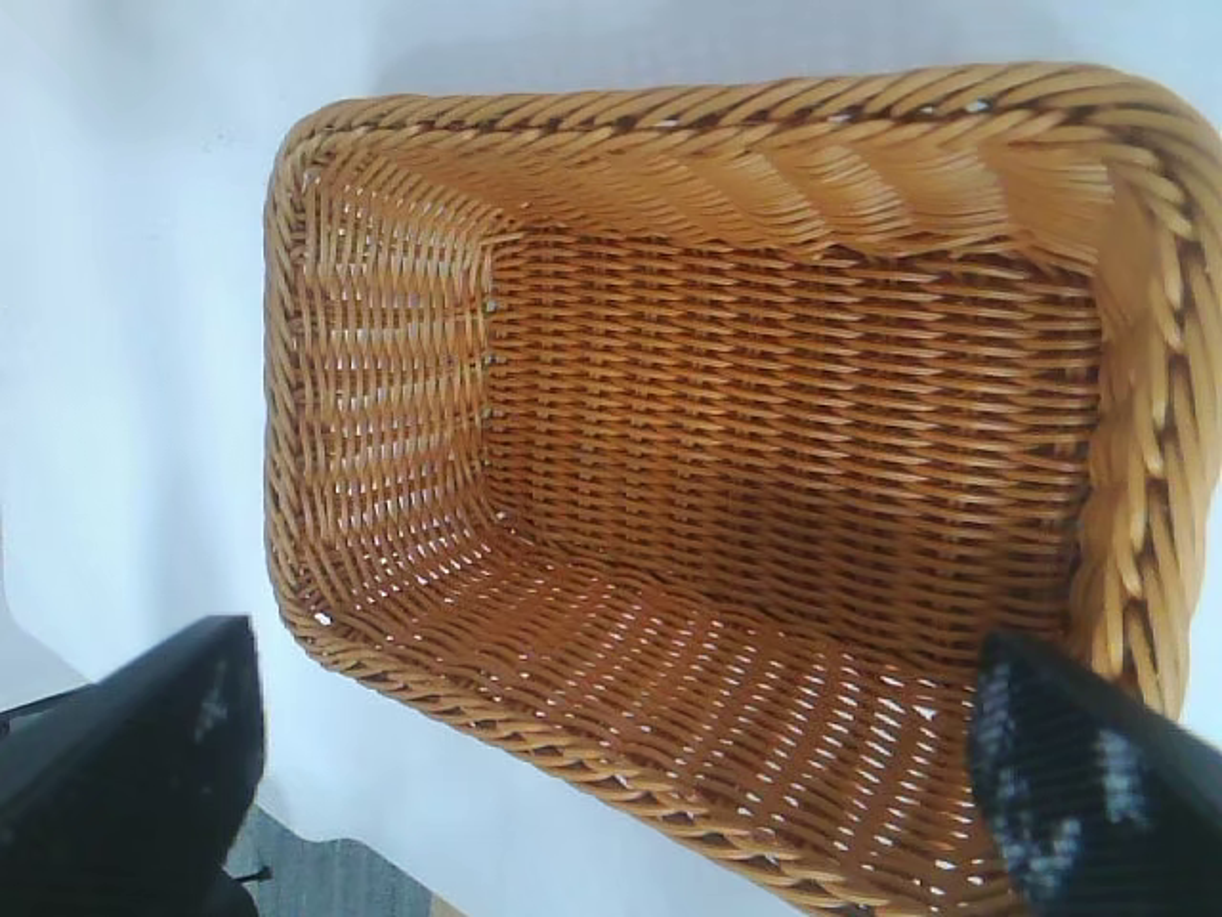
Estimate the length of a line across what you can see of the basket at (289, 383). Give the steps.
Physical span ≈ 18.8 cm
Edges: (742, 86), (742, 874)
Span in pixels = 874 − 86 = 788 px
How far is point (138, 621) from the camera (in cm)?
63.8
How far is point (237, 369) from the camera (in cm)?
52.3
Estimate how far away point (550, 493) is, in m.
0.370
